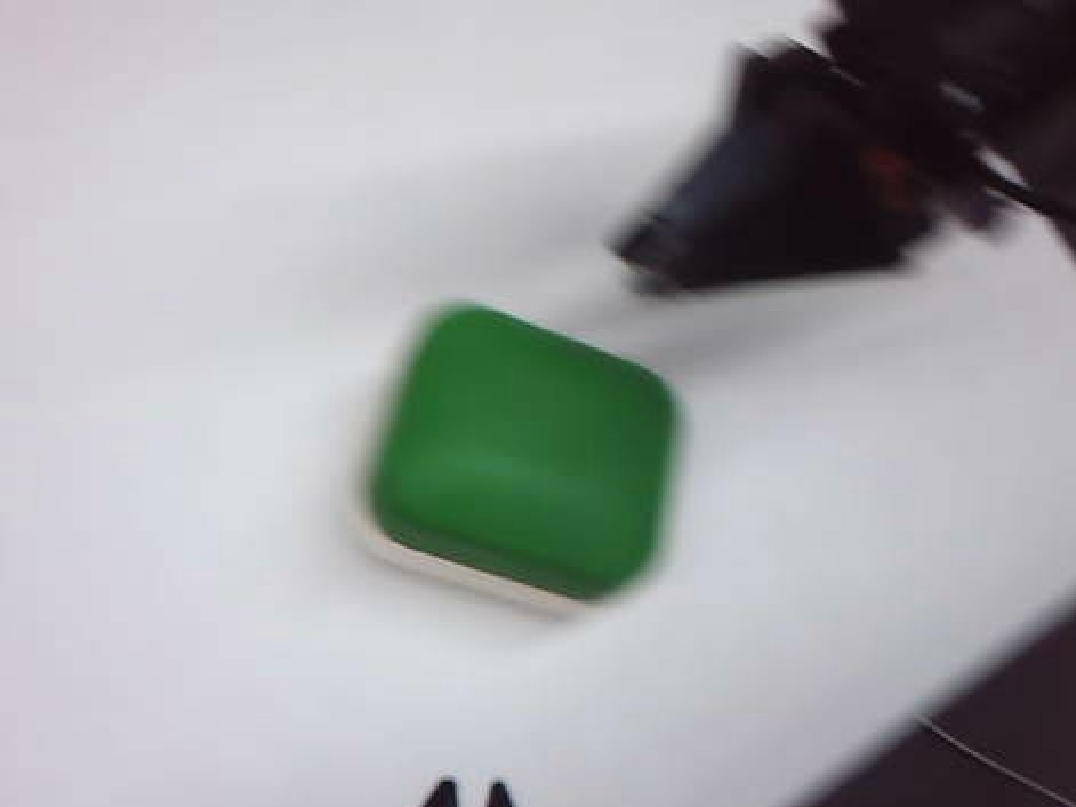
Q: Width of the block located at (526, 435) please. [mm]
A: To fit around the block located at (526, 435), the fingers should spread 95 mm.
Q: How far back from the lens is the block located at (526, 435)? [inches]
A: Looking through the camera, the block located at (526, 435) is about 13.2 in away.
